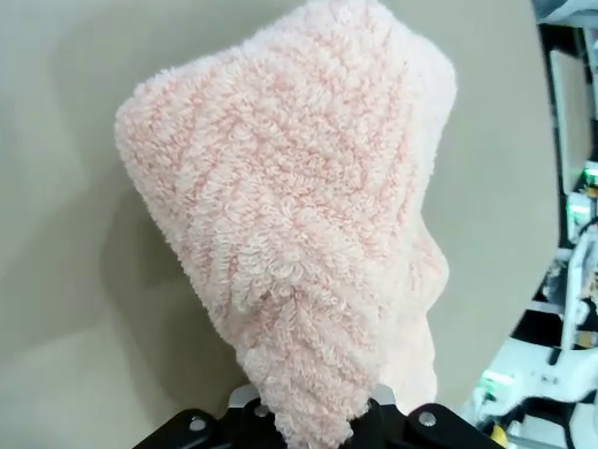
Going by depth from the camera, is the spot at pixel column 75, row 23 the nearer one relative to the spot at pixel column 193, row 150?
no

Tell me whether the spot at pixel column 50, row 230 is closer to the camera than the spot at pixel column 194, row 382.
yes

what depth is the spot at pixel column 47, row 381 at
The spot at pixel column 47, row 381 sits about 14.7 cm away.

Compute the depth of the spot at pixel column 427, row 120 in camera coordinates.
Roughly 10.9 cm.

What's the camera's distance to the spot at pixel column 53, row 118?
The depth is 14.7 cm.

